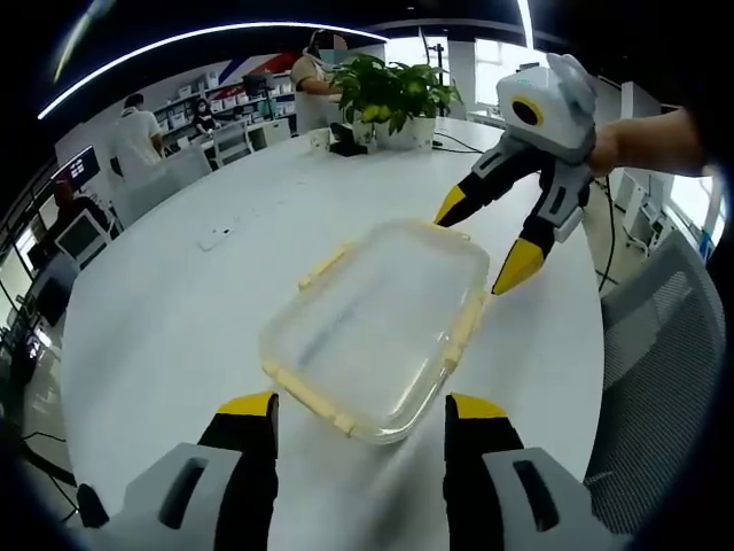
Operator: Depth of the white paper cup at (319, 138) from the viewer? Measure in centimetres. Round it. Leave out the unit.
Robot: 65
